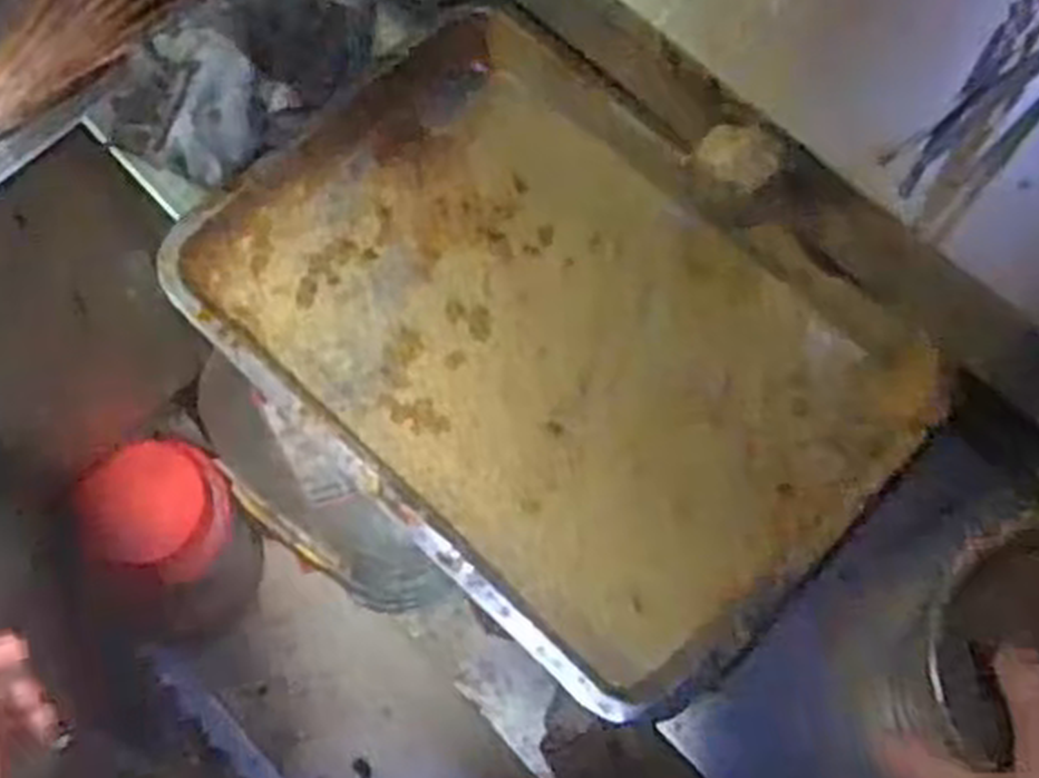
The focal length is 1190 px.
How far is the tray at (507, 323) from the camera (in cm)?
66.8
